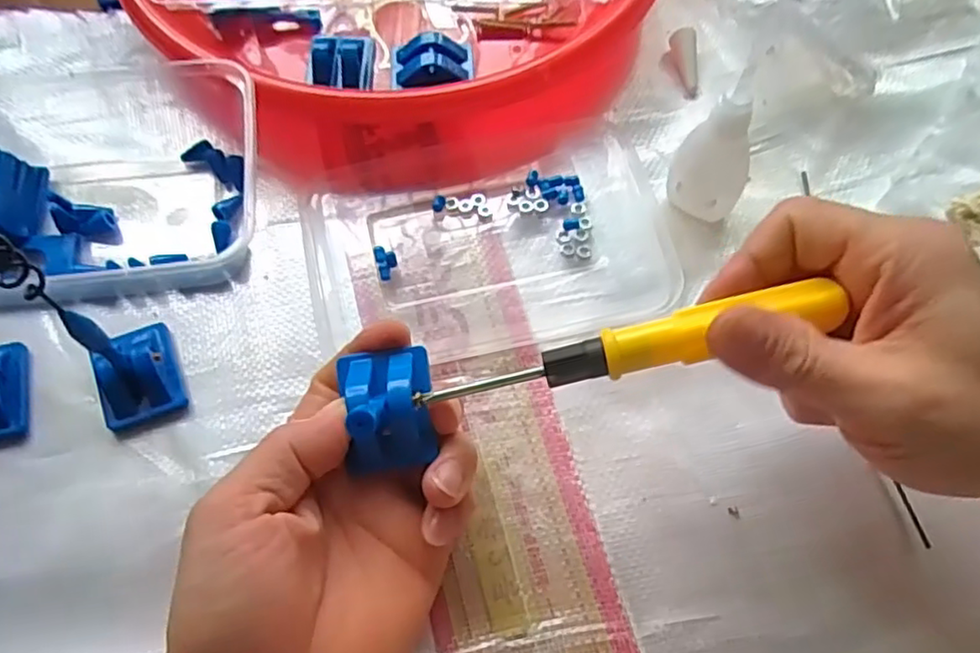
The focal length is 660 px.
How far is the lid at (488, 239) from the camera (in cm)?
31.6
